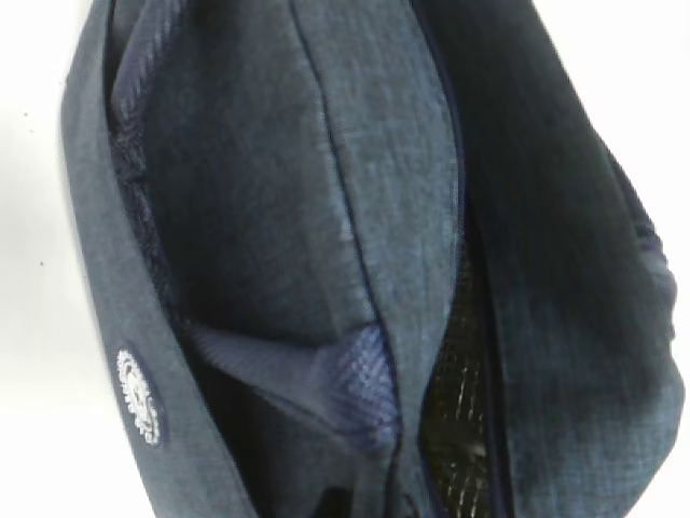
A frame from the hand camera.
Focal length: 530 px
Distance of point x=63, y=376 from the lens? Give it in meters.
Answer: 0.258 m.
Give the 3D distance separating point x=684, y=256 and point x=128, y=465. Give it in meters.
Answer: 0.433 m.
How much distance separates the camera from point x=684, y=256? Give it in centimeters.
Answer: 43.8 cm.
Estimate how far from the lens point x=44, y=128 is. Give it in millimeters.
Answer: 277 mm.
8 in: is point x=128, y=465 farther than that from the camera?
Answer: Yes.
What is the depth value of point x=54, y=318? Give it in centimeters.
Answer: 26.2 cm.
